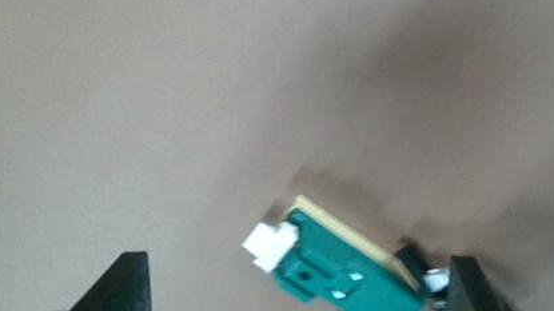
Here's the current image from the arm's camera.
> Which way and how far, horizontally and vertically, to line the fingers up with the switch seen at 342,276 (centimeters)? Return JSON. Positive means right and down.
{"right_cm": 1.5, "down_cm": 9.9}
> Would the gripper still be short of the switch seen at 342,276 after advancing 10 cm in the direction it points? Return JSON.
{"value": true}
